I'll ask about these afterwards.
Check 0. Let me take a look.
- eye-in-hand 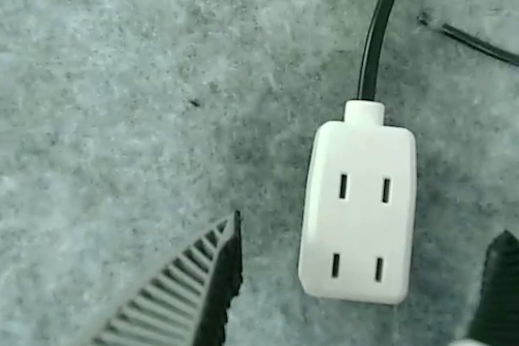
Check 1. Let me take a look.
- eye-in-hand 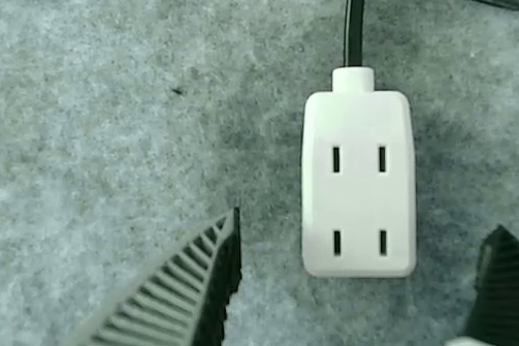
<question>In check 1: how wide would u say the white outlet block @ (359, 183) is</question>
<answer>Looks like 2.7 cm.</answer>
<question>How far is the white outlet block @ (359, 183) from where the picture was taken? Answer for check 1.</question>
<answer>11.4 cm.</answer>
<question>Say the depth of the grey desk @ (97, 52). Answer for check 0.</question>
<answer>Close to 15.1 cm.</answer>
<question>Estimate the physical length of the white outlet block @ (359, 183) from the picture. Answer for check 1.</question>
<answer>Roughly 5.2 cm at its longest.</answer>
